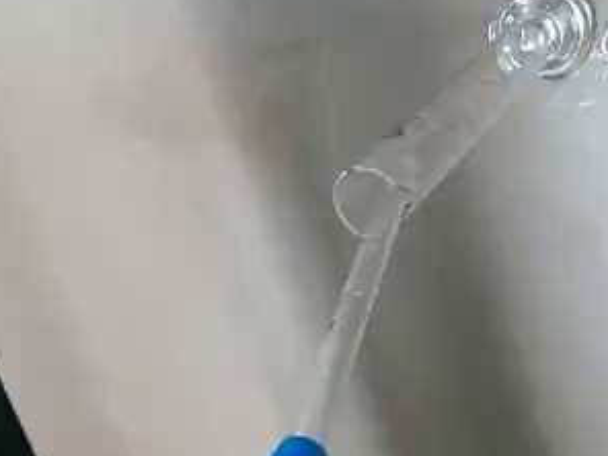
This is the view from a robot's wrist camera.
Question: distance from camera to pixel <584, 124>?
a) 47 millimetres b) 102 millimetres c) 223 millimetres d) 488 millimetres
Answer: d

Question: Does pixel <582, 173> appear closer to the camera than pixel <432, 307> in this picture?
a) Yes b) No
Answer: a

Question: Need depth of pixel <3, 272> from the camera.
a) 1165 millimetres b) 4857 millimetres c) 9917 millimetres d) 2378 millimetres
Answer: a

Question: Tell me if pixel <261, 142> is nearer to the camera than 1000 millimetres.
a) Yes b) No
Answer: a

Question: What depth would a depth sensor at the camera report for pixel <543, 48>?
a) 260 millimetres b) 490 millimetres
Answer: b

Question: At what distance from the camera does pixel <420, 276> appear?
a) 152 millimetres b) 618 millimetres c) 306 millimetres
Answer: b

